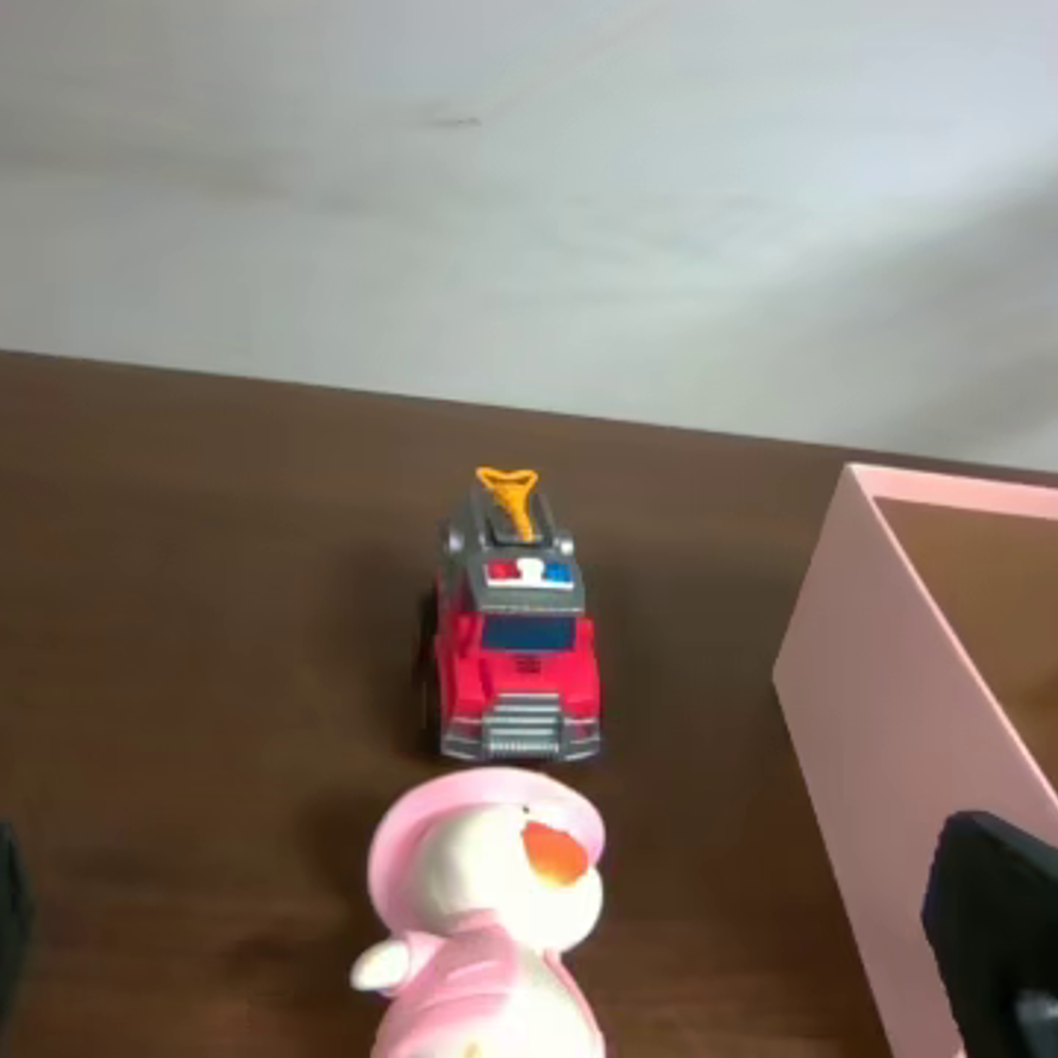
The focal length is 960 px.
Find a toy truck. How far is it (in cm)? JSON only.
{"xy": [512, 665], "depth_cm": 31.8}
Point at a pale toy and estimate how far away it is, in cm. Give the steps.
Position in the image: (492, 836)
Edges: (377, 912), (598, 912)
Size in pixels = 598 − 377 = 221 px
Real size ≈ 5.9 cm
Depth = focal length × real size / size in pixels = 960 × 5.9 / 221 = 25.6 cm
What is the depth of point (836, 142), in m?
0.544
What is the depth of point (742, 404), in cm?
62.7
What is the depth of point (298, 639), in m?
0.396
